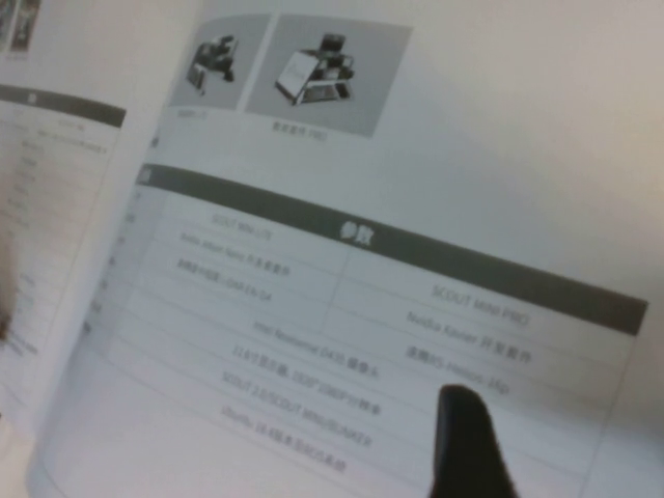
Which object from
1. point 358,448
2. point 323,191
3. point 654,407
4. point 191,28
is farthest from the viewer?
point 191,28

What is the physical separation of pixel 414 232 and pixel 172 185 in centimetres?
9.2

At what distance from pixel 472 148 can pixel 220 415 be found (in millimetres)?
101

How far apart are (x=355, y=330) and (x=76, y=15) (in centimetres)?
20.6

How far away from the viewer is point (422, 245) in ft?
0.537

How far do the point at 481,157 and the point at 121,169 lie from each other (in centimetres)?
15.4

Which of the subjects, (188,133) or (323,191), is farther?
(188,133)

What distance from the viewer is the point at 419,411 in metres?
0.154

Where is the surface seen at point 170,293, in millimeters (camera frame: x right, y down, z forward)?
(-51, 10, 202)

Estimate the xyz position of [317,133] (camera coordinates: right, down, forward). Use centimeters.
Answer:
(-0.3, -3.9, 18.7)

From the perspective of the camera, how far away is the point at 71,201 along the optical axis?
0.854 feet

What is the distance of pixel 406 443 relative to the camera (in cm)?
15.3

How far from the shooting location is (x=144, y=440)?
7.62 inches

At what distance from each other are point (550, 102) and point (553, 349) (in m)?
0.061

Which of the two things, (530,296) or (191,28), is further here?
(191,28)

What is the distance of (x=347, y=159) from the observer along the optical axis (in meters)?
0.180

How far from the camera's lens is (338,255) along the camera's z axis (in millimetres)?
175

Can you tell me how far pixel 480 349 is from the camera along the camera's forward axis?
0.152m

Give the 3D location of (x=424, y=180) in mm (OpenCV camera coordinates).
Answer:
(25, -22, 168)

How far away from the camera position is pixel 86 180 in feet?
0.851

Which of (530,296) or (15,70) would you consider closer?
(530,296)

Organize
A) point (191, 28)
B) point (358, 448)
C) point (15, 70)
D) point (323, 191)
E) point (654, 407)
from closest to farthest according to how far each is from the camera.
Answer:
point (654, 407) → point (358, 448) → point (323, 191) → point (191, 28) → point (15, 70)

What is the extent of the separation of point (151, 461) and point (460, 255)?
0.362 ft
